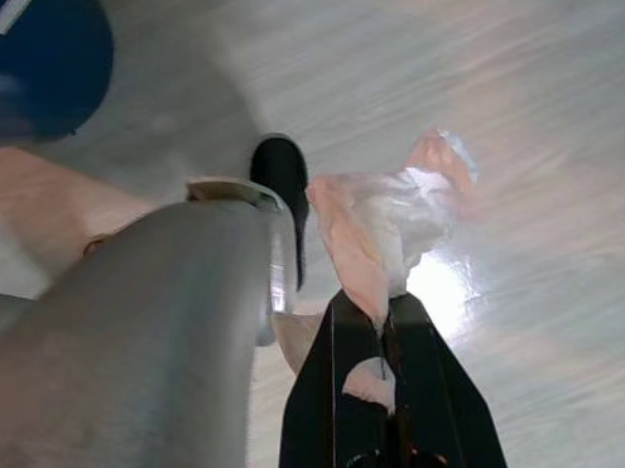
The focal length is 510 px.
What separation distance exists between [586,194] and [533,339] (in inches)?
7.50

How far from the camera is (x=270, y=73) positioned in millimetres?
580

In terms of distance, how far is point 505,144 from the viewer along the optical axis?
0.590 metres

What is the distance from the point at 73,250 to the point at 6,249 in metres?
0.083

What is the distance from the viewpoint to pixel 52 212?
62.8 cm

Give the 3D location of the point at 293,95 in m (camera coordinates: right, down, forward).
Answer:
(-0.022, -0.160, 0.584)

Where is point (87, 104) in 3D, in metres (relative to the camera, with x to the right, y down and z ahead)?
(-0.255, -0.148, 0.580)

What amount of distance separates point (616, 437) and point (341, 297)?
2.417 feet

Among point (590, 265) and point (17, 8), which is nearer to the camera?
point (17, 8)

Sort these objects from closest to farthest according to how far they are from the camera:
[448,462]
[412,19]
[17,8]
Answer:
[448,462]
[17,8]
[412,19]

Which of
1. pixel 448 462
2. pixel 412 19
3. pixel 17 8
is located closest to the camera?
pixel 448 462

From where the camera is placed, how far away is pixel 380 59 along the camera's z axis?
574mm

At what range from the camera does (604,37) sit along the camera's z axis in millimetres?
566

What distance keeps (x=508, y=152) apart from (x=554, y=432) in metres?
0.383

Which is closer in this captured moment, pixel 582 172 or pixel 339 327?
pixel 339 327

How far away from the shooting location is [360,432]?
67 millimetres

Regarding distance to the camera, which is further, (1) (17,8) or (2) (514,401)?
(2) (514,401)

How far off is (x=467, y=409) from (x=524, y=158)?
0.584m

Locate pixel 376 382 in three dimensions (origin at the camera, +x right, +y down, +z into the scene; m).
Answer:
(0.009, 0.021, 0.073)

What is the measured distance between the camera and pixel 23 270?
636 millimetres

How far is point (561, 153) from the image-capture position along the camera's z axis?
592 mm

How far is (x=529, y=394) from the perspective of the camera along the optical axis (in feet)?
2.165

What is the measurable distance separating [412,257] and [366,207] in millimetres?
18
